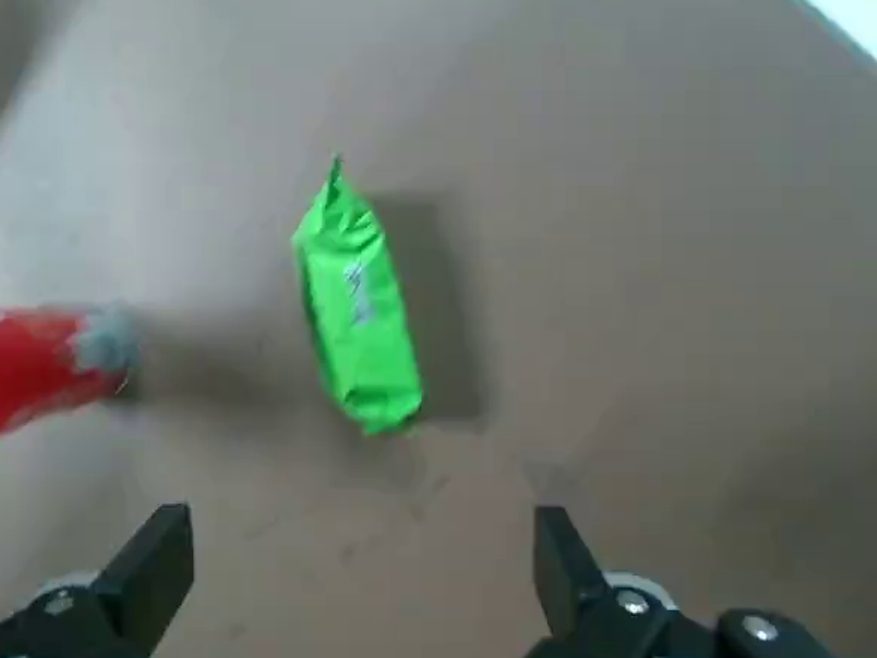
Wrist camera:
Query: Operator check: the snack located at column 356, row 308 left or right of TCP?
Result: left
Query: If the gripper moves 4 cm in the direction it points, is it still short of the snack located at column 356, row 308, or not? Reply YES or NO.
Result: YES
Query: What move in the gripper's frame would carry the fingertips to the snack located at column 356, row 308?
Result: left by 1.0 cm / up by 4.4 cm / forward by 9.6 cm
